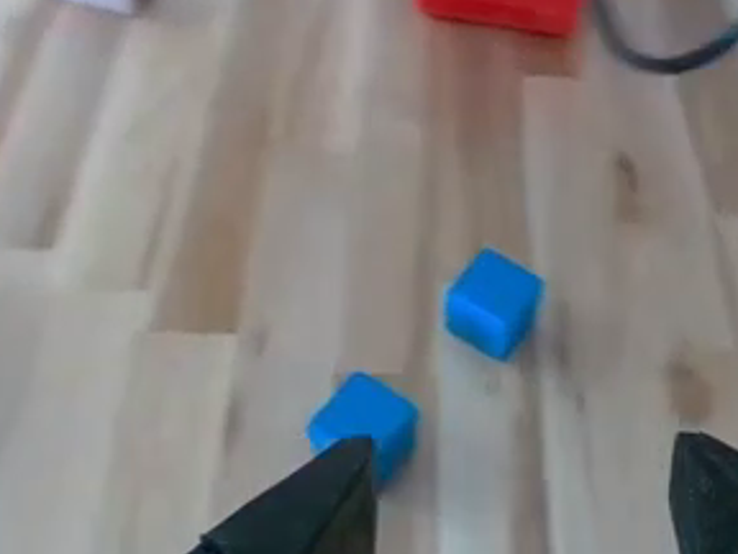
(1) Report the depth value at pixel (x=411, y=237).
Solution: about 40.1 cm
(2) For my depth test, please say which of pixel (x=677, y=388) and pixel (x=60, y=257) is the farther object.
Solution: pixel (x=60, y=257)
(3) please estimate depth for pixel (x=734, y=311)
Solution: about 36.6 cm
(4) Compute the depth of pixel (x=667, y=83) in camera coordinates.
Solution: about 46.1 cm
